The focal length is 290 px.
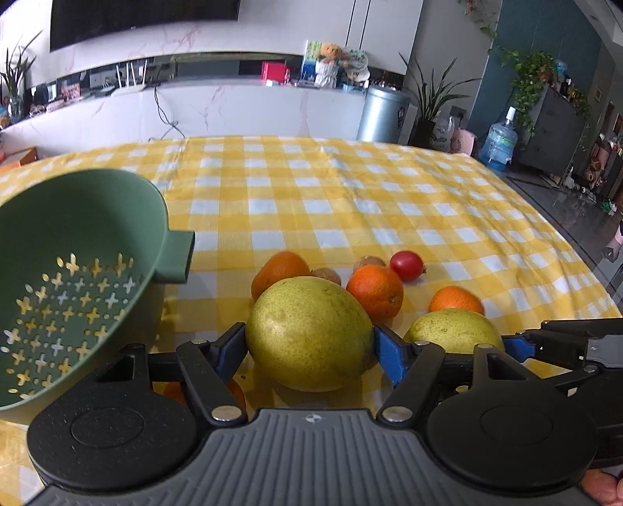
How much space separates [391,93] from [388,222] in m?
1.381

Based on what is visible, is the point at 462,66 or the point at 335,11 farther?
the point at 462,66

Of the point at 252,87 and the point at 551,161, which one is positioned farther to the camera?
the point at 551,161

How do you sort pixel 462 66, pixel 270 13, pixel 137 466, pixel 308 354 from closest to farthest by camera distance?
pixel 137 466 → pixel 308 354 → pixel 270 13 → pixel 462 66

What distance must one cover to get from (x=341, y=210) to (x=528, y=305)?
24.0cm

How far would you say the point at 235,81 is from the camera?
4.496 ft

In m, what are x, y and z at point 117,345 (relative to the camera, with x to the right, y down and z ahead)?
(-0.077, 0.034, 0.092)

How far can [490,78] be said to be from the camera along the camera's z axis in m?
1.756

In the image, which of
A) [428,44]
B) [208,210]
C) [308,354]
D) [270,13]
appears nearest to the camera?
[308,354]

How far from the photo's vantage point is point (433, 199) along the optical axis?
386 mm

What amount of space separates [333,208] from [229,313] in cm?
17.6

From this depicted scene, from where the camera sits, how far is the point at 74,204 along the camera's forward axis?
0.174 metres

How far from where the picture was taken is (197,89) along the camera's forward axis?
4.113 ft

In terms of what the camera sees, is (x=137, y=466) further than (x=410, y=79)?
No

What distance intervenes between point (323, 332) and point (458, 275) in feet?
0.691

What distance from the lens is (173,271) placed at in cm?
11.6

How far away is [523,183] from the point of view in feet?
6.630

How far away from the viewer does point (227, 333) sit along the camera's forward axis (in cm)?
12.2

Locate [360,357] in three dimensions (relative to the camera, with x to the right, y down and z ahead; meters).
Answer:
(0.022, 0.044, 0.126)

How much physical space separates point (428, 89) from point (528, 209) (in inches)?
67.43

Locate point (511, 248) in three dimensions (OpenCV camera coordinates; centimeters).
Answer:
(27.2, -1.7, 33.3)

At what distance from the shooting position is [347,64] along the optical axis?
4.965ft

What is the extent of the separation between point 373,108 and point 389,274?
1.497 meters
